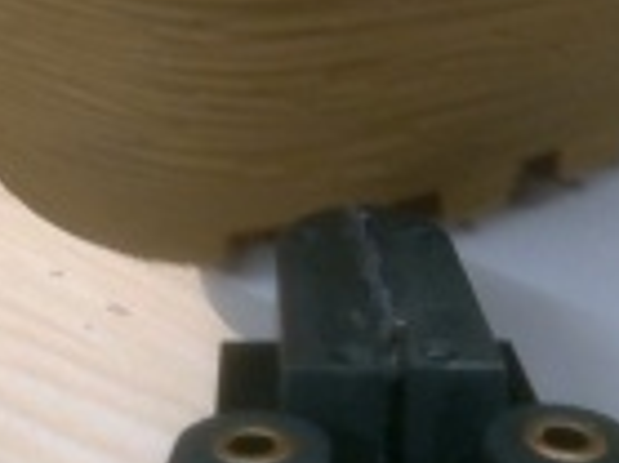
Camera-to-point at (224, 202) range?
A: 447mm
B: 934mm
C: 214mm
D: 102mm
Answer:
D
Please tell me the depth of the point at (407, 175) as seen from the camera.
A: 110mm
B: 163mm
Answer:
A
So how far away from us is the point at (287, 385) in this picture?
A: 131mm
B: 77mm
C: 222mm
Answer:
B
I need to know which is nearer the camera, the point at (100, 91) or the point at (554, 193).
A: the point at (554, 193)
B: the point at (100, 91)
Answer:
B
